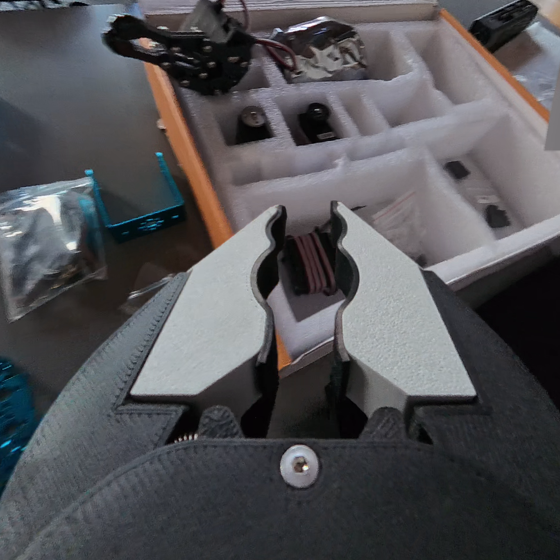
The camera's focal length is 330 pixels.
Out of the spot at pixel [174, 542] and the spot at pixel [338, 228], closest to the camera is the spot at pixel [174, 542].
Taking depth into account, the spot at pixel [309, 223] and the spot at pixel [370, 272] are 7.7 inches apart.
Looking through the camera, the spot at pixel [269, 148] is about 9.3 inches away.
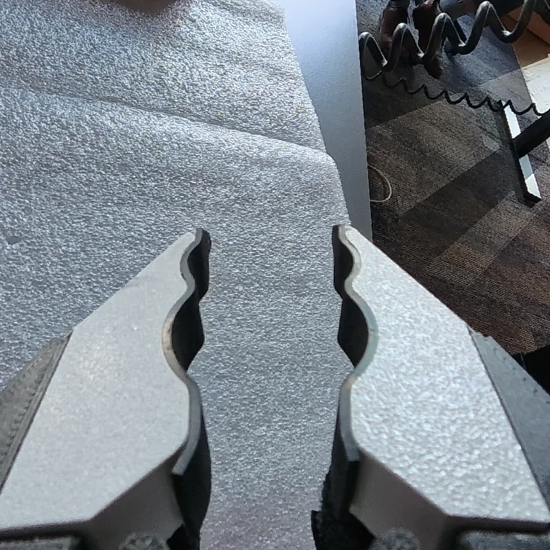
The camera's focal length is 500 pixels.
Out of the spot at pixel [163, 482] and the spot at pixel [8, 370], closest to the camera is the spot at pixel [163, 482].
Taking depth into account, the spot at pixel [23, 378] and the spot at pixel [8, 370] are 2.1 inches apart.
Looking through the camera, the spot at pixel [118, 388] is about 3.2 inches away.
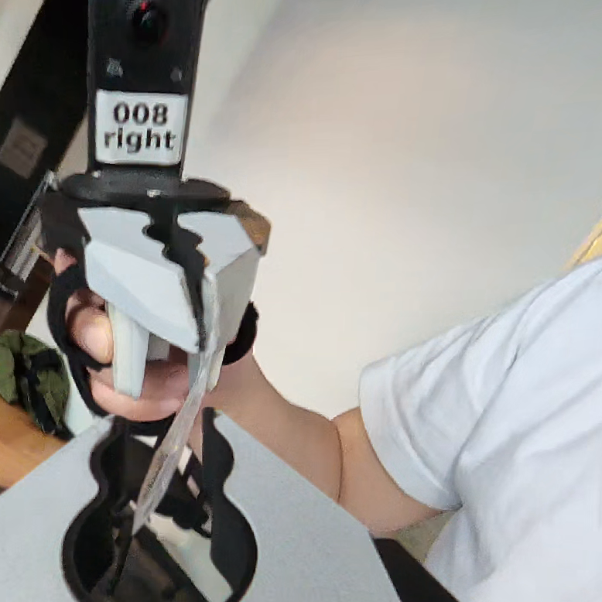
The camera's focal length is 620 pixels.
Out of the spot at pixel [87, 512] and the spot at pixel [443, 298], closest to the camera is the spot at pixel [87, 512].
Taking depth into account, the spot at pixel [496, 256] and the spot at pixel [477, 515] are 91.6 inches apart.
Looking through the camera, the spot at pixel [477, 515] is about 15.1 inches away.
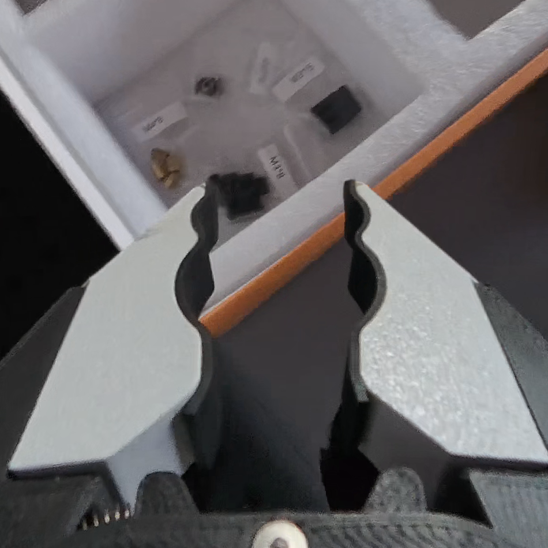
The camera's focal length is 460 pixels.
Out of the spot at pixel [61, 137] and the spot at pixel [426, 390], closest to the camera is the spot at pixel [426, 390].
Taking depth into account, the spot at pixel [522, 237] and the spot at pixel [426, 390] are 7.6 inches apart.
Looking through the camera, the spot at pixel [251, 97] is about 9.4 inches away.
